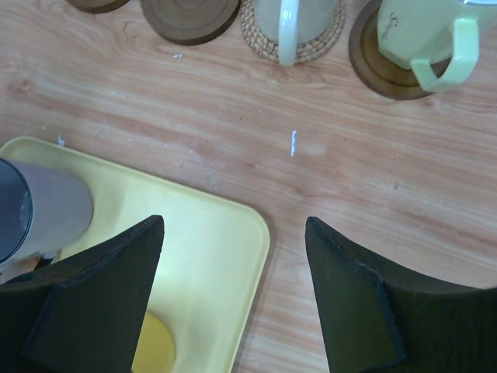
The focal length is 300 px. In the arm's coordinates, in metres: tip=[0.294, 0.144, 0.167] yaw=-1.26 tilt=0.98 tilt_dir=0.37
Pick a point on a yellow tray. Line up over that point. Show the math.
Yellow tray: at (216, 241)
Going straight down, the gripper lands at: (253, 220)
Offset right in the picture ≈ -0.038 m
Offset up in the picture ≈ -0.020 m
Picture right, in the arm's axes = (cos(yaw), sin(yaw)) = (cos(-1.26), sin(-1.26)) = (0.306, -0.952)
Picture up, in the arm's axes = (-sin(yaw), cos(yaw)) = (0.952, 0.306)
Move = offset right × picture right + offset up × picture up = -0.038 × (0.306, -0.952) + (-0.020) × (0.952, 0.306) = (-0.031, 0.030) m
New position = tip + move = (0.294, 0.144) + (-0.031, 0.030) = (0.263, 0.174) m
Distance to move = √((-0.031)² + 0.030²) = 0.043 m
Lined up already (within 0.02 m)? 0.043 ≥ 0.02, so no
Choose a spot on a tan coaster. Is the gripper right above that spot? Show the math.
Tan coaster: at (261, 44)
Going straight down, the gripper lands at: (253, 220)
Offset right in the picture ≈ 0.009 m
Offset up in the picture ≈ 0.179 m
Picture right, in the arm's axes = (cos(yaw), sin(yaw)) = (cos(-1.26), sin(-1.26)) = (0.306, -0.952)
Picture up, in the arm's axes = (-sin(yaw), cos(yaw)) = (0.952, 0.306)
Move = offset right × picture right + offset up × picture up = 0.009 × (0.306, -0.952) + 0.179 × (0.952, 0.306) = (0.173, 0.046) m
New position = tip + move = (0.294, 0.144) + (0.173, 0.046) = (0.467, 0.190) m
Distance to move = √(0.173² + 0.046²) = 0.179 m
Lined up (within 0.02 m)? 0.179 ≥ 0.02, so no
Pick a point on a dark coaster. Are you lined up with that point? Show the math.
Dark coaster: at (185, 22)
Going straight down, the gripper lands at: (253, 220)
Offset right in the picture ≈ -0.071 m
Offset up in the picture ≈ 0.205 m
Picture right, in the arm's axes = (cos(yaw), sin(yaw)) = (cos(-1.26), sin(-1.26)) = (0.306, -0.952)
Picture up, in the arm's axes = (-sin(yaw), cos(yaw)) = (0.952, 0.306)
Move = offset right × picture right + offset up × picture up = -0.071 × (0.306, -0.952) + 0.205 × (0.952, 0.306) = (0.173, 0.130) m
New position = tip + move = (0.294, 0.144) + (0.173, 0.130) = (0.467, 0.274) m
Distance to move = √(0.173² + 0.130²) = 0.216 m
Lined up (within 0.02 m)? 0.216 ≥ 0.02, so no
